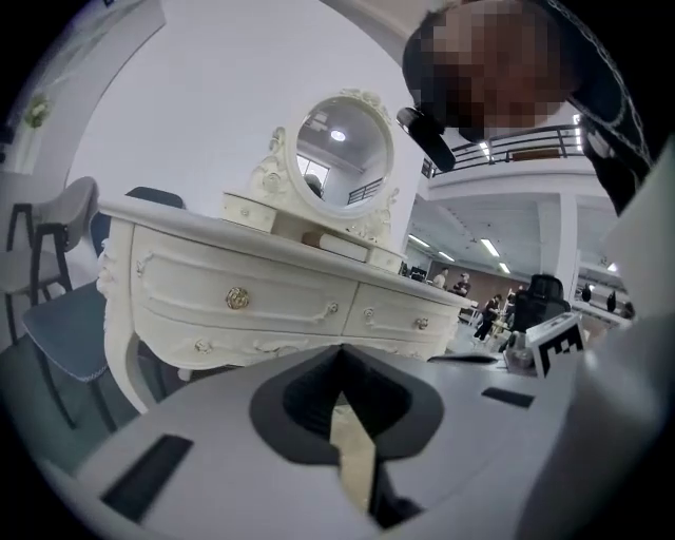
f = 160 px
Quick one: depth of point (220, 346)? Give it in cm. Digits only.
20.3

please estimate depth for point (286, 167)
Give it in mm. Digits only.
493

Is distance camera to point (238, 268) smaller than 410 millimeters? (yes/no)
yes

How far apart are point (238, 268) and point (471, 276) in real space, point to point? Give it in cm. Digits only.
640.9

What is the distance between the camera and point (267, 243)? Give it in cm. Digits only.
19.5

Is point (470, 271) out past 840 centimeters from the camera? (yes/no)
no

